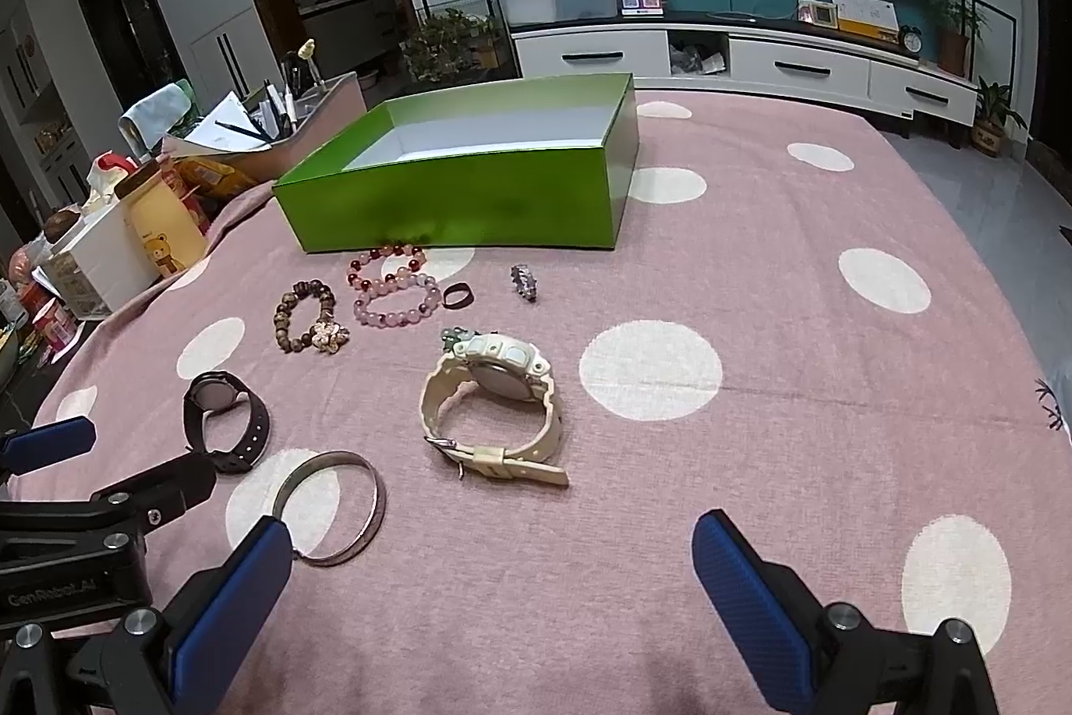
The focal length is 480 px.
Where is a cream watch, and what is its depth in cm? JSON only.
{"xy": [503, 364], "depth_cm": 20.8}
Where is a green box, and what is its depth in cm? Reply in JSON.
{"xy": [533, 160], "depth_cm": 27.0}
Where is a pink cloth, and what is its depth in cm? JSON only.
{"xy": [525, 677], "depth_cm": 15.0}
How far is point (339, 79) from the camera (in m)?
0.549
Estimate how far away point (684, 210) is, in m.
0.322
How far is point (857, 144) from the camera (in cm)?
36.3
